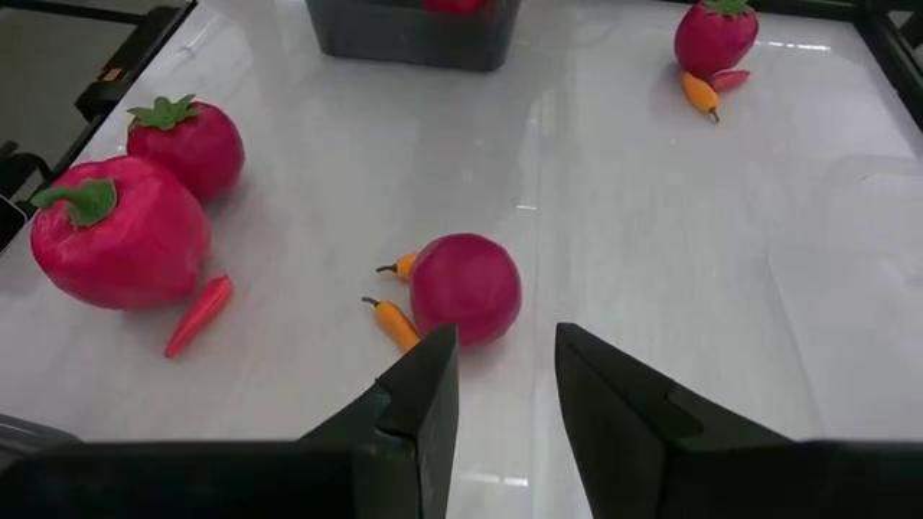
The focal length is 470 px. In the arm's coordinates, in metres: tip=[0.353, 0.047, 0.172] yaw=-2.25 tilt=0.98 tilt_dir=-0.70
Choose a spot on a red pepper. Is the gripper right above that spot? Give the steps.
Red pepper: at (120, 237)
Where the gripper would land: (475, 484)
Offset right in the image ≈ -0.182 m
Offset up in the image ≈ 0.098 m
Image right, in the arm's axes = (cos(yaw), sin(yaw)) = (cos(-2.25), sin(-2.25)) = (-0.628, -0.778)
Image up, in the arm's axes = (-sin(yaw), cos(yaw)) = (0.778, -0.628)
Move = offset right · image right + offset up · image up = -0.182 · (-0.628, -0.778) + 0.098 · (0.778, -0.628) = (0.191, 0.080) m
Goal = tip + move = (0.353, 0.047) + (0.191, 0.080) = (0.544, 0.127) m
Distance to move = √(0.191² + 0.080²) = 0.207 m
Lined up (within 0.02 m)? 0.207 ≥ 0.02, so no
